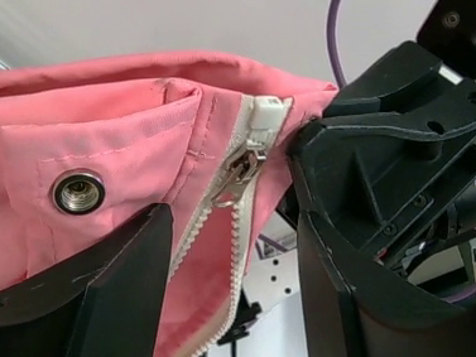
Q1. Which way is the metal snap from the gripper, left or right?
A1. Looks like left.

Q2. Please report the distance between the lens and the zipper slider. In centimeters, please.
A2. Maybe 15.2 centimetres.

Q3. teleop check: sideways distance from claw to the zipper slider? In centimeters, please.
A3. Approximately 0.4 centimetres right.

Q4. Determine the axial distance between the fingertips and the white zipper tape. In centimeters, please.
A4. About 0.6 centimetres.

